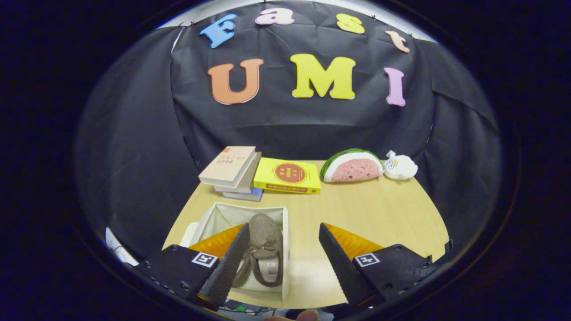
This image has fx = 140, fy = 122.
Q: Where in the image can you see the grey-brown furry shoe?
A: column 264, row 250
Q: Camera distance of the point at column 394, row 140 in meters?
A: 0.800
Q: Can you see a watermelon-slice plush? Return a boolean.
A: true
